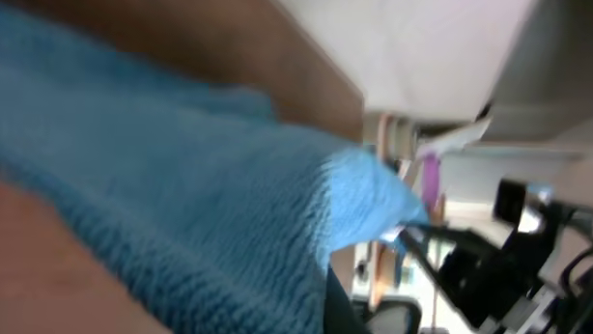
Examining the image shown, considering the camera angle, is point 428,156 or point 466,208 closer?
point 428,156

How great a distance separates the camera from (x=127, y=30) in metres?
0.258

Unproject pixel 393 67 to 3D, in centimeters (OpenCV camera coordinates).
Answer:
(24.9, -25.6, 79.4)

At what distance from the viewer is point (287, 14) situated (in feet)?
1.667

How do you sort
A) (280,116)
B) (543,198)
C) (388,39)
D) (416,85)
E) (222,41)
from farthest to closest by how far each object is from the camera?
(416,85) → (388,39) → (280,116) → (222,41) → (543,198)

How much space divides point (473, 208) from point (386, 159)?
7.631ft

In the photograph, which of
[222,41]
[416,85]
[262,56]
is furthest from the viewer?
[416,85]

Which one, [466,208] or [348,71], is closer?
[348,71]

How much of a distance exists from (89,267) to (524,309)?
1.098 ft

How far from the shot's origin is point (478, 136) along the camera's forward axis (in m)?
1.611

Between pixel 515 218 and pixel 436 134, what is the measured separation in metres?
1.546

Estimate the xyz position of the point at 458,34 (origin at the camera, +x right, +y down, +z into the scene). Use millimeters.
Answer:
(326, -267, 618)

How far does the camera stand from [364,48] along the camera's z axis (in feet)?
2.259

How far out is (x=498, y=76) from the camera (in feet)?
2.778

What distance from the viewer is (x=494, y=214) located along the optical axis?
0.283 m

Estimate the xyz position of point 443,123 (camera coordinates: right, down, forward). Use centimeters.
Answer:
(69.1, -20.6, 145.0)

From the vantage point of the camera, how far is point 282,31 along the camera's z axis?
1.629ft

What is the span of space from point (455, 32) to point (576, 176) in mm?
2877

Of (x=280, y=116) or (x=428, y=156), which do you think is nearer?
(x=280, y=116)

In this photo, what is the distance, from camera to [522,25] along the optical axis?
0.582 meters

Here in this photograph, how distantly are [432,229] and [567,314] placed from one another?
0.119 meters

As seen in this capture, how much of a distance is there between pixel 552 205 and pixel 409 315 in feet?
5.811

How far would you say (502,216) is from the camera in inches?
10.77
